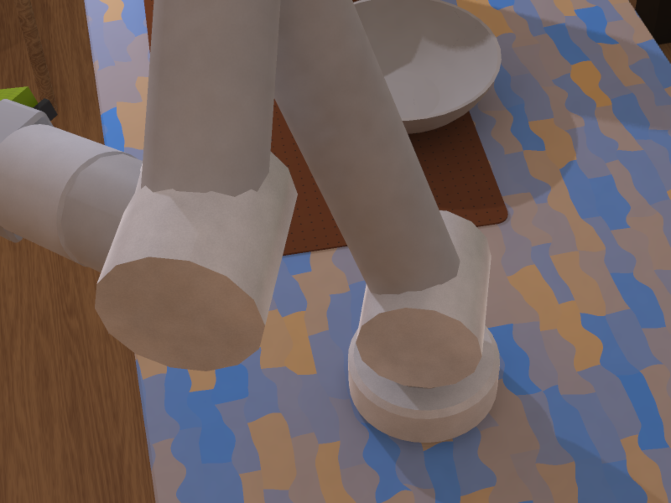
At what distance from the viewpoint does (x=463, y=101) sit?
1057mm

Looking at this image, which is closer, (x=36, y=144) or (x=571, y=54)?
(x=36, y=144)

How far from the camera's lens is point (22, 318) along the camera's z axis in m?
2.058

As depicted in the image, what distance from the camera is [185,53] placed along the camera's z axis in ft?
1.853

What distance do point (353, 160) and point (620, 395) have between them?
296 mm

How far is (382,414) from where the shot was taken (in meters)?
0.826

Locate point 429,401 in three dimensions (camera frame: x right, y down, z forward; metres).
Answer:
(0.062, 0.099, 0.819)

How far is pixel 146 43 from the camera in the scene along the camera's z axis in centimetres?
115.3

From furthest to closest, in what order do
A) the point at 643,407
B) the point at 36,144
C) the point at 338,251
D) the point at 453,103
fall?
the point at 453,103 > the point at 338,251 > the point at 643,407 > the point at 36,144

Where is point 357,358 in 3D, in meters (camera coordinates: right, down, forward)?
(0.015, 0.073, 0.845)

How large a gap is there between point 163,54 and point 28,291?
159.7 cm

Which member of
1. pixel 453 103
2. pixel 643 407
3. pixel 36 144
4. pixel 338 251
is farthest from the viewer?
pixel 453 103

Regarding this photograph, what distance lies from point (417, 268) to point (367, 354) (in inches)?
2.91

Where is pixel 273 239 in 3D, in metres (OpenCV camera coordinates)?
(-0.029, -0.006, 0.575)

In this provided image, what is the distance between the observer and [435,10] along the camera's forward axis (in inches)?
43.33

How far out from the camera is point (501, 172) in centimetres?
101.8

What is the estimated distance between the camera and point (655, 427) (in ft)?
2.758

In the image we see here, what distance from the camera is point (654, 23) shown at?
246.0 cm

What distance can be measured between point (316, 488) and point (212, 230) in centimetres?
31.7

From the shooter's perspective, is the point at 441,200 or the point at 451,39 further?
the point at 451,39

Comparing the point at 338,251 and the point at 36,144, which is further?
the point at 338,251

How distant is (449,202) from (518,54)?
0.673 feet

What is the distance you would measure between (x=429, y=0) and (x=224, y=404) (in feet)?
1.424
